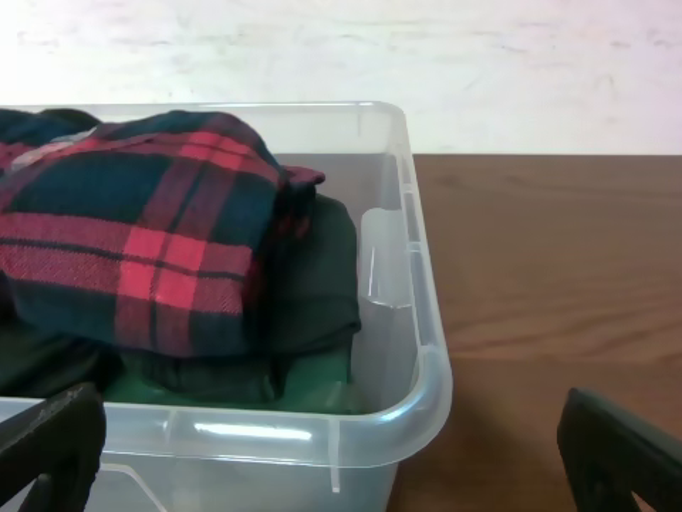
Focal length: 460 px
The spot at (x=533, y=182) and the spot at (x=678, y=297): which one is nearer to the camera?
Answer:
The spot at (x=678, y=297)
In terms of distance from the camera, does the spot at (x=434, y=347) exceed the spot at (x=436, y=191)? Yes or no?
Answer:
No
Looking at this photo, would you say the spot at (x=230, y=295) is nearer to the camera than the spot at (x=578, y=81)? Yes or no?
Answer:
Yes
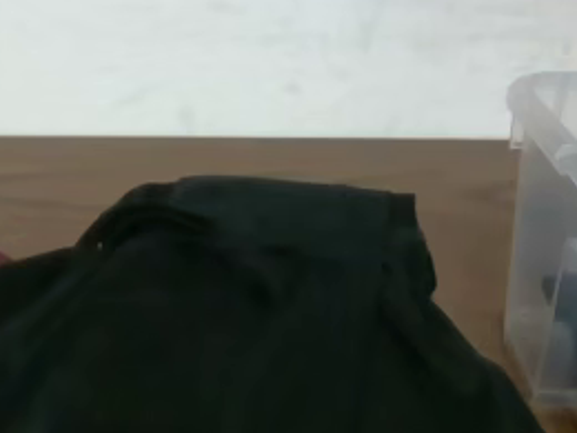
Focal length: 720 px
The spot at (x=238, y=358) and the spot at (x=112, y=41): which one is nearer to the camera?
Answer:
The spot at (x=238, y=358)
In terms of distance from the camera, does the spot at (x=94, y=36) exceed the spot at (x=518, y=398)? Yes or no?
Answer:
Yes
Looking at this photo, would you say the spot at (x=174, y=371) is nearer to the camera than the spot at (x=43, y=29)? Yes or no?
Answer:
Yes
